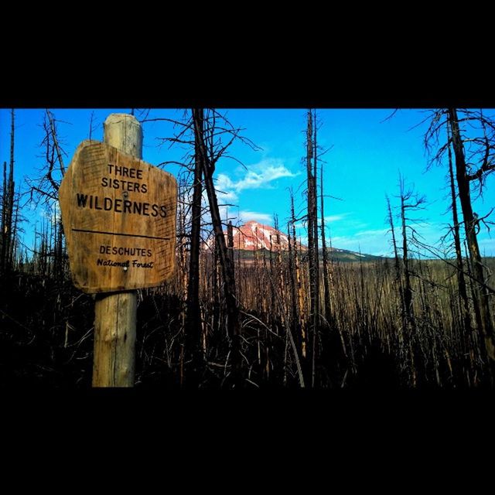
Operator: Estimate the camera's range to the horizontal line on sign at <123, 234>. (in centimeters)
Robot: Approximately 126.7 centimeters.
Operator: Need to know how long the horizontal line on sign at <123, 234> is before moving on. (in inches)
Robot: It measures roughly 14.2 inches.
